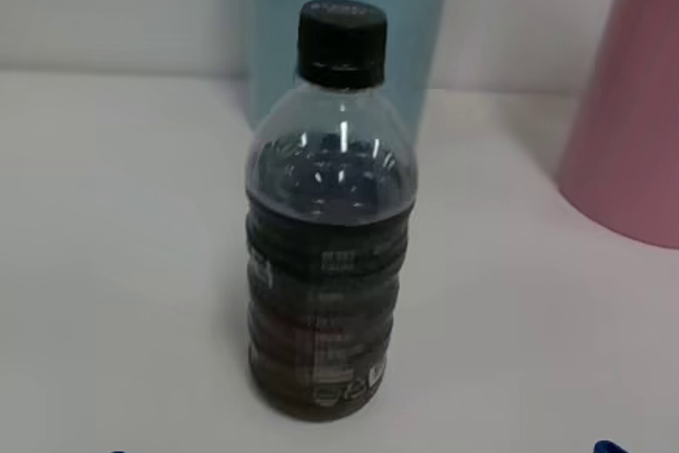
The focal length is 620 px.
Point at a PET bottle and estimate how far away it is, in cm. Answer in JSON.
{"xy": [328, 258], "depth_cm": 23.2}
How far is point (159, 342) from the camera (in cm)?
32.6
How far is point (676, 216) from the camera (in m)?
0.44
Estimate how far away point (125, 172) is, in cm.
45.4
